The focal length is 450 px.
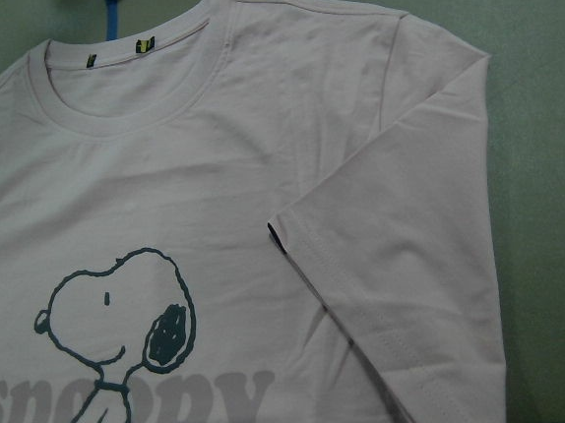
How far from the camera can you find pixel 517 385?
22.0cm

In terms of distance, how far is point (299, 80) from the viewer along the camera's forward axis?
0.305 metres

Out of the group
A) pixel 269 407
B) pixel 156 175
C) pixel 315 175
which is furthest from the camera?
pixel 156 175

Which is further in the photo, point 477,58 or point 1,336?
point 1,336

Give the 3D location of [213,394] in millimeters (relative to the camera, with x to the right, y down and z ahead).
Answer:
(-40, 105, 263)

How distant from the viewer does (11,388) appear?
306mm

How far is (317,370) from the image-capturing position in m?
0.250

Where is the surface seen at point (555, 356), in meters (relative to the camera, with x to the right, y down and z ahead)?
(0.131, 0.070, 0.218)

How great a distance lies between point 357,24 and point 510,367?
0.226 metres

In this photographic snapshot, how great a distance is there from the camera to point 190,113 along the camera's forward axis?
0.326 m

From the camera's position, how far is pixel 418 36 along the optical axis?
0.287 m

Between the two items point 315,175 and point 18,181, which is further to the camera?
point 18,181

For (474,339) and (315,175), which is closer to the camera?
(474,339)

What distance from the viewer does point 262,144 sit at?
30.0 cm

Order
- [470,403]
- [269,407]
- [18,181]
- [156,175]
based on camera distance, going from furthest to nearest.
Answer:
[18,181] > [156,175] > [269,407] > [470,403]

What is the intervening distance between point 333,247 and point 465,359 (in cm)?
8.9

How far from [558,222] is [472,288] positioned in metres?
0.056

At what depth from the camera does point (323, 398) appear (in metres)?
0.245

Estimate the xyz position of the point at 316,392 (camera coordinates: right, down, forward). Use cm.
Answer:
(1.8, 9.7, 24.7)

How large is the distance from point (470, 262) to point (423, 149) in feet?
0.230

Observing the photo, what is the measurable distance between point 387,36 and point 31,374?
32.3 centimetres

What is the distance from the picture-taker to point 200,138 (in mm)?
317

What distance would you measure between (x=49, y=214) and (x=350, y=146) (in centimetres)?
22.7
